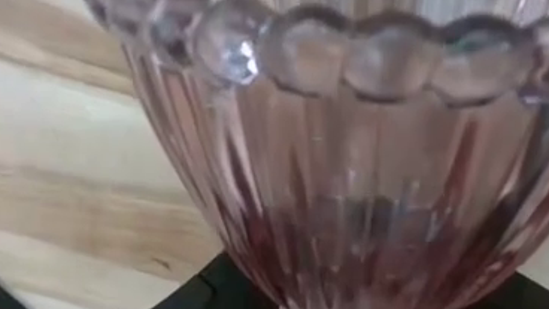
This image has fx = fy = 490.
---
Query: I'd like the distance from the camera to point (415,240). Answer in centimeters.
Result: 6.6 centimeters
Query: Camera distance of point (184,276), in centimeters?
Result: 12.3 centimeters
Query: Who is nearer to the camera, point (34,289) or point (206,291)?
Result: Point (206,291)
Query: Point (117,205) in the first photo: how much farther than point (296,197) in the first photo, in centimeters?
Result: 5.2 centimeters
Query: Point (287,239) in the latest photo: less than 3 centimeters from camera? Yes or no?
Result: No
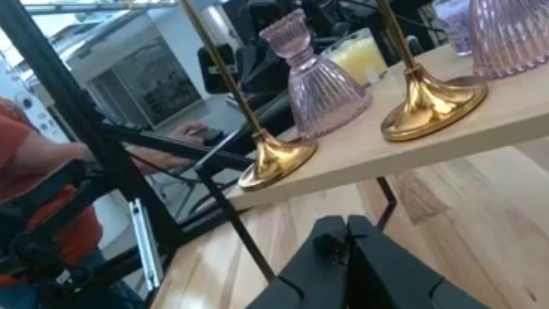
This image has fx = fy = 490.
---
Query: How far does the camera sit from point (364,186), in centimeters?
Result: 62.4 centimeters
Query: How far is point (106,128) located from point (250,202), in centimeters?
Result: 48.2 centimeters
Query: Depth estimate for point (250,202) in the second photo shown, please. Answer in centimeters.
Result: 35.2 centimeters
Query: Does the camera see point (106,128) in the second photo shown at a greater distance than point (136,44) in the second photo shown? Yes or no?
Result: No
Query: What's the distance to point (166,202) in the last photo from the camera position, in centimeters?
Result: 88.3 centimeters
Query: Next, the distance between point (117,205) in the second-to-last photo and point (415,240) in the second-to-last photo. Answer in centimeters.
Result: 7.8 centimeters
